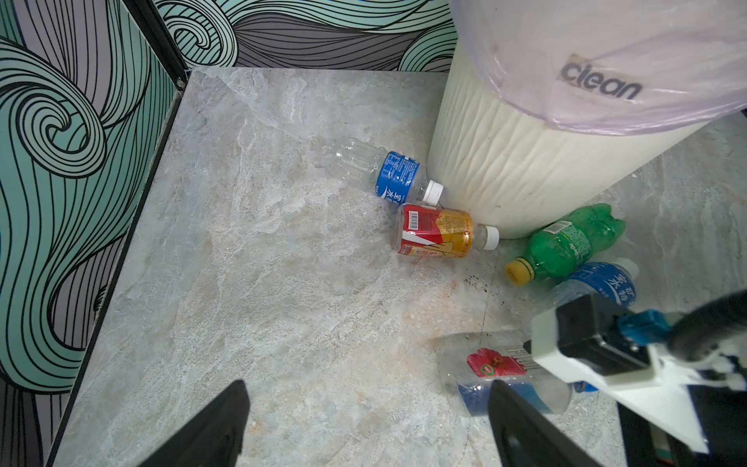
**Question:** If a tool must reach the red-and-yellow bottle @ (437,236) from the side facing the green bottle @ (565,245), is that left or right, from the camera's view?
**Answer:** right

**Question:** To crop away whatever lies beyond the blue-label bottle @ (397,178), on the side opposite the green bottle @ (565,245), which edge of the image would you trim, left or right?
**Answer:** left

